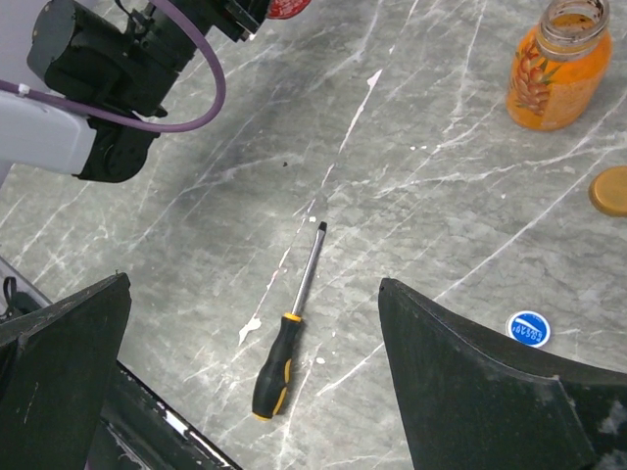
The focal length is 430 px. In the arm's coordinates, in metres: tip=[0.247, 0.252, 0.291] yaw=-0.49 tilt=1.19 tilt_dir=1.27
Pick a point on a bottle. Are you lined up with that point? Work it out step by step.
Bottle: at (564, 49)
Where the gripper would land if lowered vertically: (394, 327)
Offset right in the image ≈ 0.147 m
Offset up in the image ≈ 0.177 m
Image right, in the arm's axes = (cos(yaw), sin(yaw)) = (cos(-0.49), sin(-0.49)) = (0.882, -0.471)
Image up, in the arm's axes = (-sin(yaw), cos(yaw)) = (0.471, 0.882)
Move = offset right × image right + offset up × image up = 0.147 × (0.882, -0.471) + 0.177 × (0.471, 0.882) = (0.213, 0.087) m
New position = tip + move = (0.247, 0.252) + (0.213, 0.087) = (0.460, 0.339) m
Length of the move = √(0.213² + 0.087²) = 0.230 m
Lined up (within 0.02 m)? 0.230 ≥ 0.02, so no
